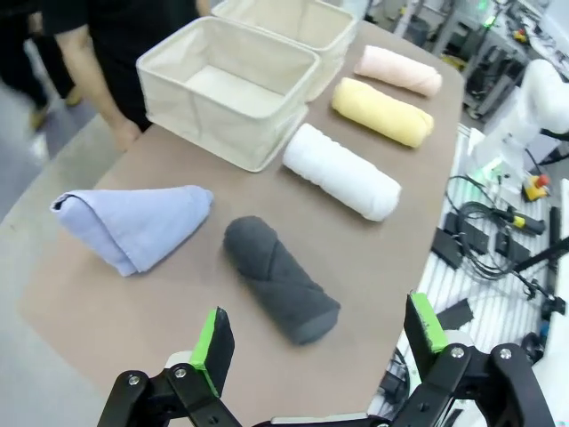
Q1. Using the dark grey terry towel near <299, 306> as the anchor, which vertical direction in the image is the white roll near <316, 157>? Answer up or down.
A1. Up

Q2. Does the white roll near <316, 157> come in wider than 200 millimeters? (Y/N)
A2. N

Q3. If the fingers spread to 100 millimeters, is the dark grey terry towel near <299, 306> too wide for them? (Y/N)
A3. N

